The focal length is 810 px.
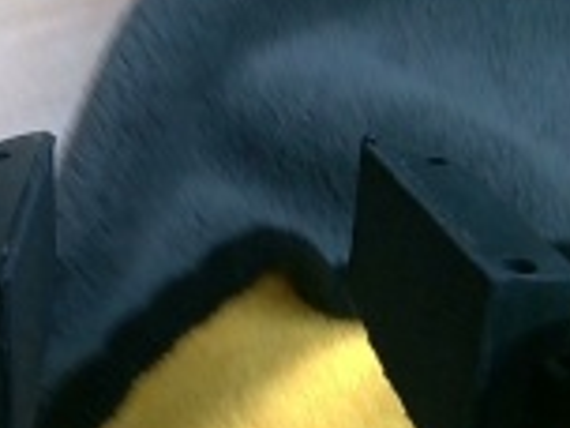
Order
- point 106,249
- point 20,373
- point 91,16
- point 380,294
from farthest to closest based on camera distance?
point 91,16 > point 106,249 > point 380,294 > point 20,373

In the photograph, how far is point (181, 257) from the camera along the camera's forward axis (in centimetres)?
12.1

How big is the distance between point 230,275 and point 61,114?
5.2cm

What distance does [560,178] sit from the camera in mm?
165

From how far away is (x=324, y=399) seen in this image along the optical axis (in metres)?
0.117

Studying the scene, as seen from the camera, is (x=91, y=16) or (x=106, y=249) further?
(x=91, y=16)

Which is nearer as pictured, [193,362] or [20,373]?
[20,373]

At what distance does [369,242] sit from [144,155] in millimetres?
45

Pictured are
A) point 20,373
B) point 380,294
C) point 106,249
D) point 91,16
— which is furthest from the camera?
point 91,16

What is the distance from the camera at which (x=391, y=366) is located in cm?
9.4

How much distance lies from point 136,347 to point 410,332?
1.53 inches

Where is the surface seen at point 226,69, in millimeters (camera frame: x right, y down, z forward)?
(-10, -25, 143)

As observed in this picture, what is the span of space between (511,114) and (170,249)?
8.5 centimetres

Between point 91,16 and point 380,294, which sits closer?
point 380,294

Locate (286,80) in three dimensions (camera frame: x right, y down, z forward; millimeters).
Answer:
(0, -23, 144)

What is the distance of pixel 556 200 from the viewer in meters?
0.159

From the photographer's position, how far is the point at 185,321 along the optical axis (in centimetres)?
11.5

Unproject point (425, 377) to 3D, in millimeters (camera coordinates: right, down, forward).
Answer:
(13, 16, 87)

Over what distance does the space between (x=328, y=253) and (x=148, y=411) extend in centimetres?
4.0

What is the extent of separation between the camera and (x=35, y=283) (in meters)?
0.084

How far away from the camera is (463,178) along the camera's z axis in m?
0.094

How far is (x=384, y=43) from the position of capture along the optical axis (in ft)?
0.547
